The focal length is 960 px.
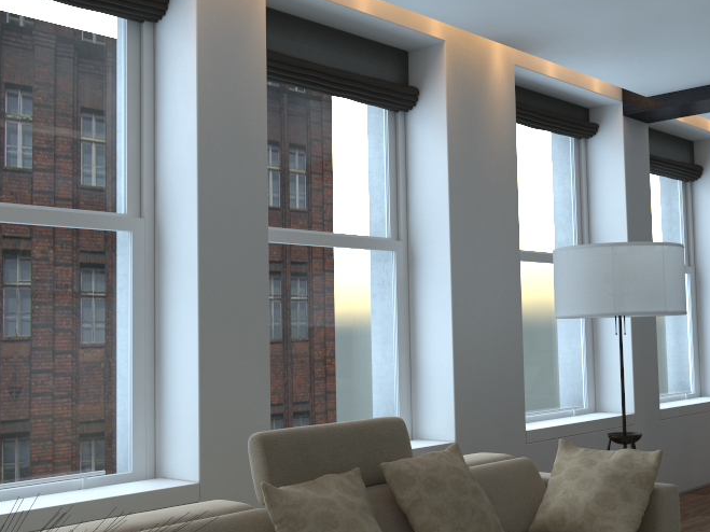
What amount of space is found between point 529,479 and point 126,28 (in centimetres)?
279

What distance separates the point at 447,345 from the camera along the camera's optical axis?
5459 mm

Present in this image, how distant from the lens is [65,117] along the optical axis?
13.9ft

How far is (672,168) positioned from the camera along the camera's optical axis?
26.4ft

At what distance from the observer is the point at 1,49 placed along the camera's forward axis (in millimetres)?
4063

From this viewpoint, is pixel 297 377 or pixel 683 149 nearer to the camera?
pixel 297 377

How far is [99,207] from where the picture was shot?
433 centimetres

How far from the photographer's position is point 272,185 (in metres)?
5.04

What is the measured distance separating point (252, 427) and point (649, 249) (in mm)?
2137

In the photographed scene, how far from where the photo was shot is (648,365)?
7055 mm

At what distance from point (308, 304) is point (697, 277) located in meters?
4.73

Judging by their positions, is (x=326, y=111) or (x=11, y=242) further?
(x=326, y=111)

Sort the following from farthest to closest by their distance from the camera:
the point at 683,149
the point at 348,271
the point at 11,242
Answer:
the point at 683,149, the point at 348,271, the point at 11,242

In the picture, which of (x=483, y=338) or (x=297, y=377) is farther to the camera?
(x=483, y=338)

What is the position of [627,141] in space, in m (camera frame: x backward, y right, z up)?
(-7.05, 2.05, 0.94)

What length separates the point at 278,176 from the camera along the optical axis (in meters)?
5.08

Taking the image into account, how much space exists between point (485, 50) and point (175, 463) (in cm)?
313

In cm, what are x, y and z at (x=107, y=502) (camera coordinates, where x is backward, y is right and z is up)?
(-385, -97, -93)

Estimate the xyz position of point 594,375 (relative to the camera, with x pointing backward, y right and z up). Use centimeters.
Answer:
(-712, 181, -83)

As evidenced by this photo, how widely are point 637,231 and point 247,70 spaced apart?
3.74 m

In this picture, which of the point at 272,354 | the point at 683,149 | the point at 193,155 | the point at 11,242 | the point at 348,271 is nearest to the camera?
the point at 11,242

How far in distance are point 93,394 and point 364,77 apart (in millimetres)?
2348

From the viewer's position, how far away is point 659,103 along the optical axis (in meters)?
6.82
